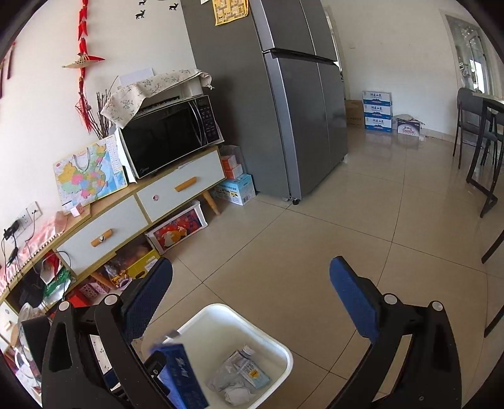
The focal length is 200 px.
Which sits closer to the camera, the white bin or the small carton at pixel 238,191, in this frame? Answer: the white bin
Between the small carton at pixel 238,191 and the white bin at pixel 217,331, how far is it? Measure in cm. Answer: about 86.1 cm
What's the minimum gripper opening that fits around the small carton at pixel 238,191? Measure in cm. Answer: about 16.0 cm
